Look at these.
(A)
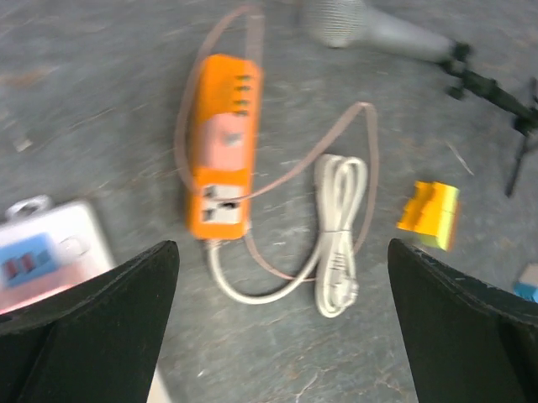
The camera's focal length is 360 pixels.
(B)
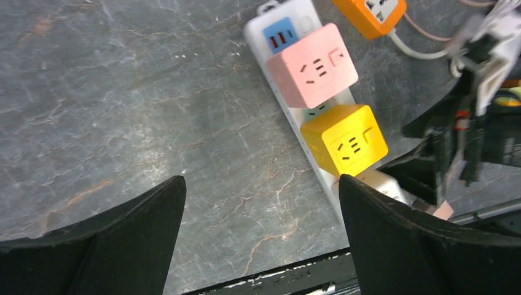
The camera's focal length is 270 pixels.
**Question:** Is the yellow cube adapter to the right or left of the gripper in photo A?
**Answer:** right

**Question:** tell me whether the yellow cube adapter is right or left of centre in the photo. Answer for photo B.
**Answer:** right

